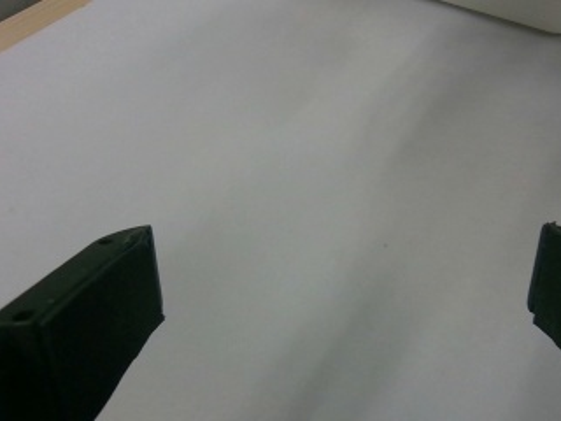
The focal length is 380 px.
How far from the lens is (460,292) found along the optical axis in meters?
0.18

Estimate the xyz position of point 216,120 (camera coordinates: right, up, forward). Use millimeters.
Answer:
(-43, 62, 266)

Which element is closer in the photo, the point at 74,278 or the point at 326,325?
the point at 74,278

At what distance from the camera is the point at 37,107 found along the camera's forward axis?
295mm

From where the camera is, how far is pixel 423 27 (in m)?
0.30

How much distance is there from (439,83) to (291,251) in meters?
0.16

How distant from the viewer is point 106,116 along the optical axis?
0.925ft

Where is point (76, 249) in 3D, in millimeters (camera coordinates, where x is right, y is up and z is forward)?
(-113, -22, 222)

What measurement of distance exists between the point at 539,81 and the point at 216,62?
0.24 m

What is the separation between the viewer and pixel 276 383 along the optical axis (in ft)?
0.55

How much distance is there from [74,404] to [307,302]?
131 millimetres

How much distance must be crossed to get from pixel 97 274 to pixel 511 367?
168 millimetres

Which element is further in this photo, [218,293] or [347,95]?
[347,95]

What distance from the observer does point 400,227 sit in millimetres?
201

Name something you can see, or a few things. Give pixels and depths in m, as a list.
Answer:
- bare sheet [337,176]: 0.226 m

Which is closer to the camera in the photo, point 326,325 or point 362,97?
point 326,325

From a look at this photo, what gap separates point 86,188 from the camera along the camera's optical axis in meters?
0.25

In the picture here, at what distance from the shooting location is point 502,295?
17.4cm
